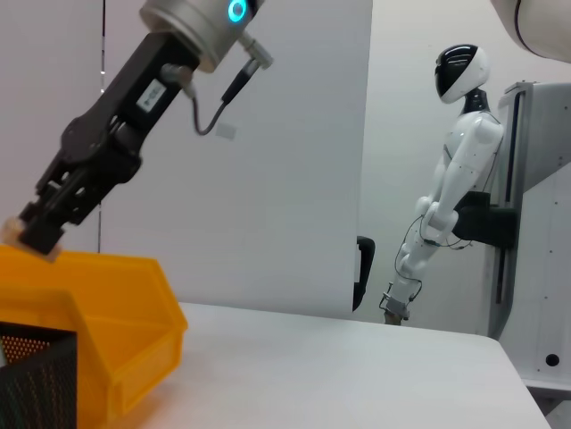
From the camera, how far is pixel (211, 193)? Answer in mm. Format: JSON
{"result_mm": 807}
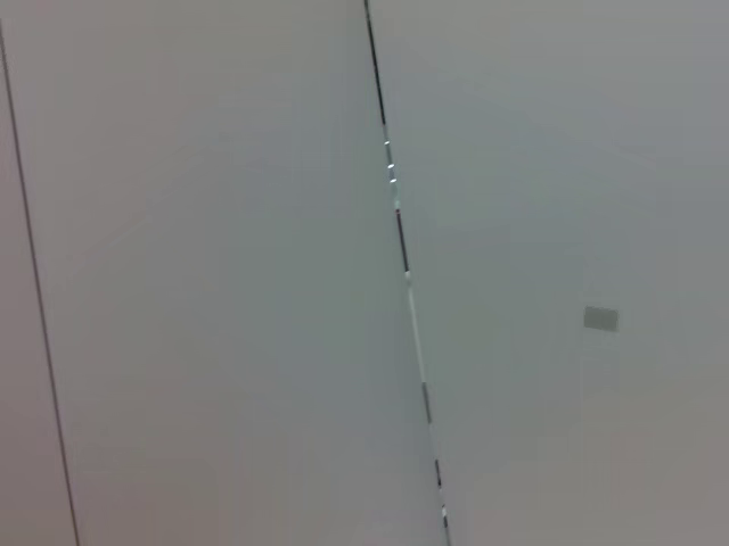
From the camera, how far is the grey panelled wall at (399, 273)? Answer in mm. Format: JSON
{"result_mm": 719}
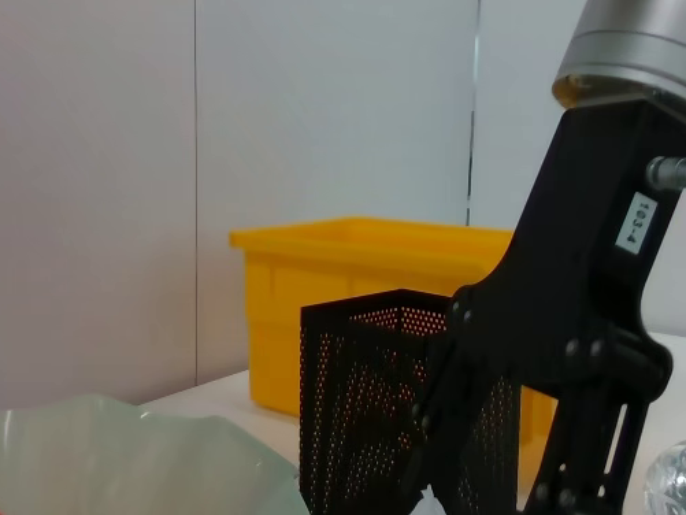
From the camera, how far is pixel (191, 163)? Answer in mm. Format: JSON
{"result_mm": 590}
